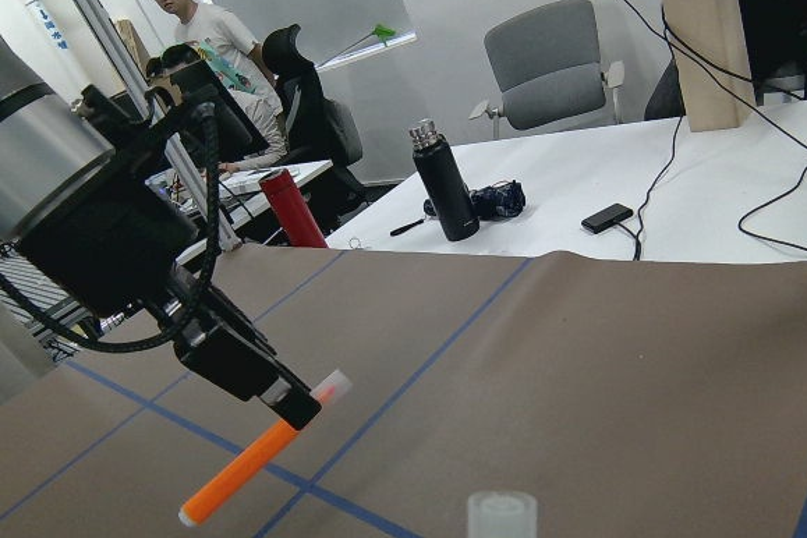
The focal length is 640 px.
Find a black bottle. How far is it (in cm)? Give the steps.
Position in the image: (432, 154)
Edge pixels: (418, 123), (466, 236)
Size in pixels = sqrt((466 - 418)^2 + (236 - 123)^2) = 123 px
True size ≈ 20.6 cm
Distance from the camera = focal length * true size / size in pixels = 640 * 20.6 / 123 = 107.2 cm
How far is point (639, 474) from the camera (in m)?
0.425
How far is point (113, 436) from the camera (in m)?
0.718
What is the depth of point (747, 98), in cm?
109.6
